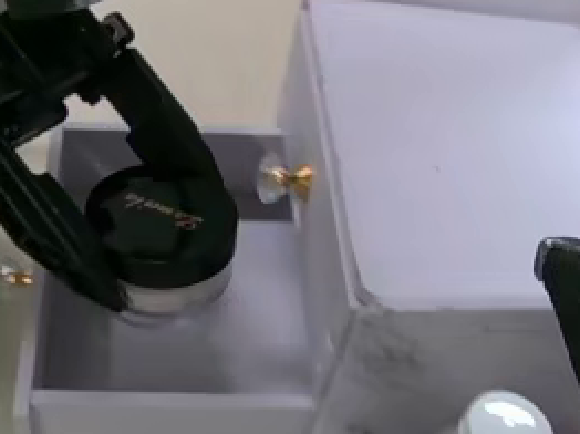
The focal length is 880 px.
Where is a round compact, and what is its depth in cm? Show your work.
Position in the image: (167, 231)
Opposite edges: (140, 166), (204, 305)
Apparent span = √((204 - 140)² + (305 - 166)²) = 153 px
Real span ≈ 5.5 cm
Depth = focal length · real span / apparent span = 880 · 5.5 / 153 = 31.6 cm
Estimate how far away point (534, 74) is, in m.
0.295
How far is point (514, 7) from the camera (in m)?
0.321
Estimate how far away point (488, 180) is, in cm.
25.5
